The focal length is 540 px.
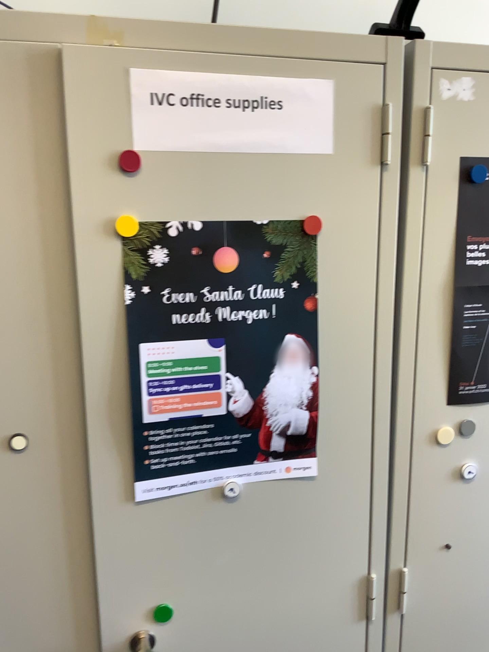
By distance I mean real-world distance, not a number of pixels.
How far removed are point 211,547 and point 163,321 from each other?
15.3 inches

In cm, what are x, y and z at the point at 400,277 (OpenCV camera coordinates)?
(26, -7, 91)

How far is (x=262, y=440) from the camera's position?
2.86ft

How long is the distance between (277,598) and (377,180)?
0.72 meters

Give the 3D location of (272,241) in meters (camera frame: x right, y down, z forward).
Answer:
(0.04, -0.12, 0.82)

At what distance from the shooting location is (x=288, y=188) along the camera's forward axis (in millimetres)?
821

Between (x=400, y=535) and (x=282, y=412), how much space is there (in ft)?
1.15

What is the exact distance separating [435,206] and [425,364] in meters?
0.27

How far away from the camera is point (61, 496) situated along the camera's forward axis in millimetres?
825

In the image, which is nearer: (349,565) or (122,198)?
(122,198)

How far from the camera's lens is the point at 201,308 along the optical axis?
806mm

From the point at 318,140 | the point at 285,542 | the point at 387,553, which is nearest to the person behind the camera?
the point at 318,140

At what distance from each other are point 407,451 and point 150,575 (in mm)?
481

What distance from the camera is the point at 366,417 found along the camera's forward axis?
92 cm

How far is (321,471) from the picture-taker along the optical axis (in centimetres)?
92

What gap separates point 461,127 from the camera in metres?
0.88

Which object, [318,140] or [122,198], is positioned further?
[318,140]

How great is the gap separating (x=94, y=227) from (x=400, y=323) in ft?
1.69

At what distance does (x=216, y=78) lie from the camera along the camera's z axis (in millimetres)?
765

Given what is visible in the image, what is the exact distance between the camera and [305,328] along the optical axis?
0.86 m

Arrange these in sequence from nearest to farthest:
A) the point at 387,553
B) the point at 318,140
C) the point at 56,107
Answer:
the point at 56,107
the point at 318,140
the point at 387,553

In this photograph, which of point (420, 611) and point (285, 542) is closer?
point (285, 542)

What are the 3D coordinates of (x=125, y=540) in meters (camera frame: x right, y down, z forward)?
(-0.18, 0.34, 0.85)
